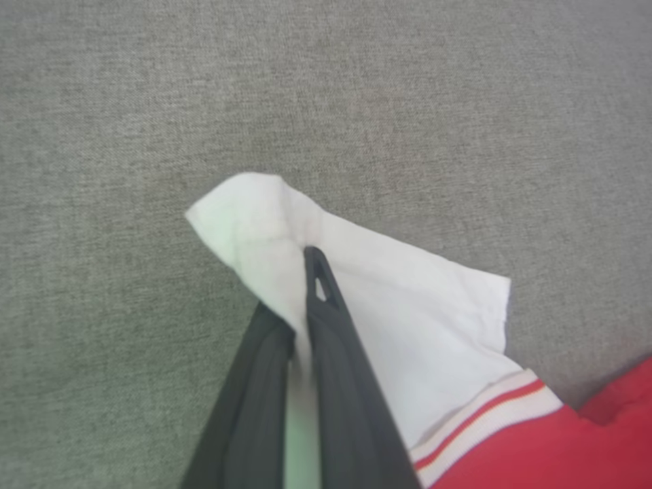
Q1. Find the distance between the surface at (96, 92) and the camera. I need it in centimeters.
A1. Close to 12.3 centimeters.

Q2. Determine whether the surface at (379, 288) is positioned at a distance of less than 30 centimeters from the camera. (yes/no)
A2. yes

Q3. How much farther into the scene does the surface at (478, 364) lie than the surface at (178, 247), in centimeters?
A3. Just about 2.4 centimeters.

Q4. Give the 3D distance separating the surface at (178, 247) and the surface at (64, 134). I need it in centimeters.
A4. My estimate is 6.1 centimeters.

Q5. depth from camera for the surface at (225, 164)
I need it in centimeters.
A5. Close to 13.1 centimeters.

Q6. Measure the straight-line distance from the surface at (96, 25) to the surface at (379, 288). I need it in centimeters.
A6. ~16.1 centimeters

